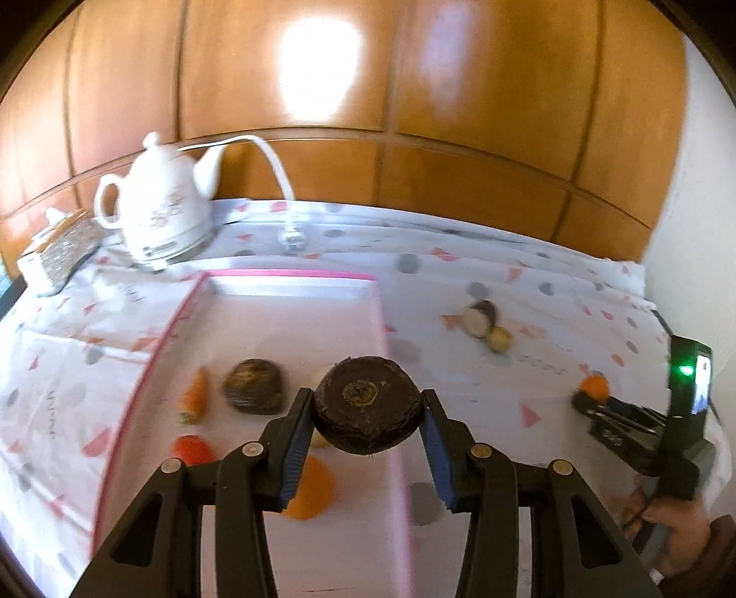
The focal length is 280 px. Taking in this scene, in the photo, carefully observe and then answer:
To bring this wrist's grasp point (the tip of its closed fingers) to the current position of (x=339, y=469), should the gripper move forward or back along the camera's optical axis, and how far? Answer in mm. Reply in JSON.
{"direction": "forward", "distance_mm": 32}

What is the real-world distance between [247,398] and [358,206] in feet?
1.180

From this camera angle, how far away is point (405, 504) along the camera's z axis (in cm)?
12.5

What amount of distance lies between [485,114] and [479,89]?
0.047 metres

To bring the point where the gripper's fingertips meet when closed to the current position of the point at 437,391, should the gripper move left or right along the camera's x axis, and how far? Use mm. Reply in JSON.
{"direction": "right", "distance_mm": 59}

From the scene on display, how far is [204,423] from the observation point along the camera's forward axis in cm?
17.2

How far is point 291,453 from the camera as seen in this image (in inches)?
3.07

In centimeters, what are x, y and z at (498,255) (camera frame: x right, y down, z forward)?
(22.1, -10.6, 42.6)

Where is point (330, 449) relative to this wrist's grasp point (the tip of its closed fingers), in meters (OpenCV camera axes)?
(-0.023, 0.051, 0.043)

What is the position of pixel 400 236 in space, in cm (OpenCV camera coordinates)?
(5.3, -12.8, 42.0)

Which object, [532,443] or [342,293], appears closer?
[532,443]

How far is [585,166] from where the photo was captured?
373mm

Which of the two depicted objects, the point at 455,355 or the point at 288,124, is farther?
the point at 288,124

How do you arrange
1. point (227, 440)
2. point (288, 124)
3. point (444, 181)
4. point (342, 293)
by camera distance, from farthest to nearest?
1. point (444, 181)
2. point (288, 124)
3. point (342, 293)
4. point (227, 440)

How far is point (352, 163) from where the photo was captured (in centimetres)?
41.5

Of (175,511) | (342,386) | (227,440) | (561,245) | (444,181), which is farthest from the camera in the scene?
(561,245)

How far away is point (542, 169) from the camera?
15.63 inches

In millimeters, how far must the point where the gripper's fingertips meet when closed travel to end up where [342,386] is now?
27

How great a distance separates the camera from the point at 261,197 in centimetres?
44.3

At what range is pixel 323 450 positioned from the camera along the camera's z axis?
17.2cm

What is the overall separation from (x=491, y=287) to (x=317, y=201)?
316 mm

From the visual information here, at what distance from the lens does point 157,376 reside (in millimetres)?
178

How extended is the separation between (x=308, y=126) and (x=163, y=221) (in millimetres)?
265

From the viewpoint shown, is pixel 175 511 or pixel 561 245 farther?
pixel 561 245

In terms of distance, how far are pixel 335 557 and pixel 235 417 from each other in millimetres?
118

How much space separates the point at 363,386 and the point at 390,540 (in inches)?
4.23

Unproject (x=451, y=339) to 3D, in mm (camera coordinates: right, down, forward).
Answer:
(87, 20, 277)
